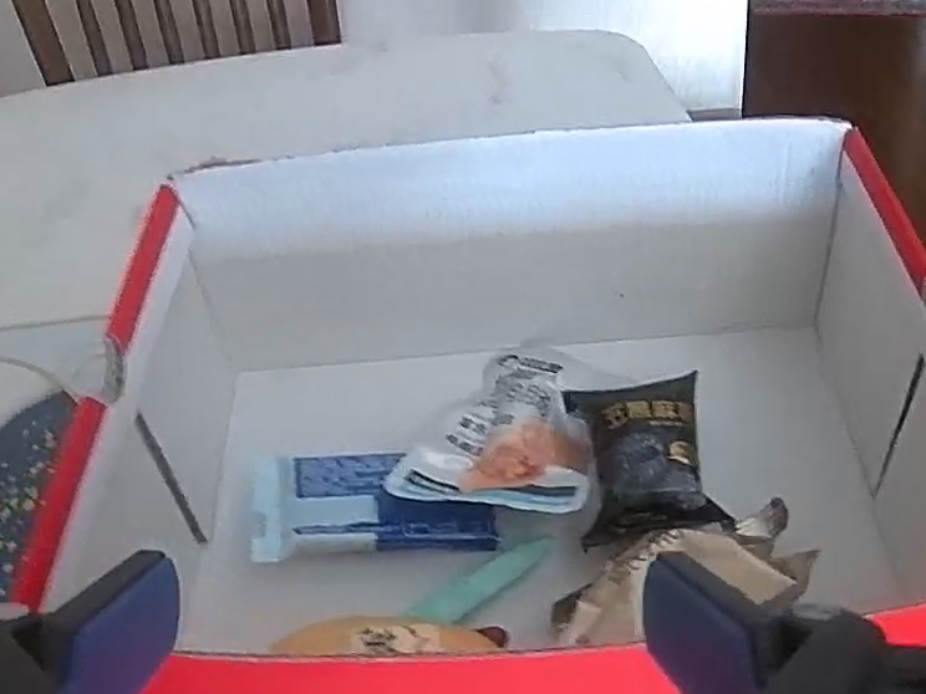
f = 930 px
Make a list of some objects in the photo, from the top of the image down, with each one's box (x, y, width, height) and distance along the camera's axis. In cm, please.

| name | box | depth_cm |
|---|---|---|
| clear plastic snack packet | [386, 348, 204, 166] | 34.9 |
| black snack packet | [565, 372, 167, 176] | 32.9 |
| blue and white packet | [250, 453, 249, 110] | 34.4 |
| brown crumpled packet | [554, 497, 265, 148] | 27.6 |

